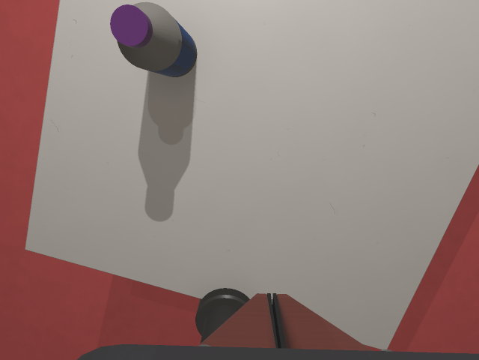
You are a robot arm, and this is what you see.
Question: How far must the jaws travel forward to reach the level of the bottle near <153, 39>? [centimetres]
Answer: 18.9 centimetres.

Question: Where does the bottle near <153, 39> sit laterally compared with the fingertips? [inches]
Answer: Left 3.5 inches.

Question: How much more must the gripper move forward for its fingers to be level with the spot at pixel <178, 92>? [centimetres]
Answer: 32.5 centimetres.

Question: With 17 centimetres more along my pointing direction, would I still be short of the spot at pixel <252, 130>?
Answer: Yes.

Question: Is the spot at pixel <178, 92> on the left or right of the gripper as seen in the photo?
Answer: Left.

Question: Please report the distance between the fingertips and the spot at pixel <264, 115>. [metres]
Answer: 0.332 metres.

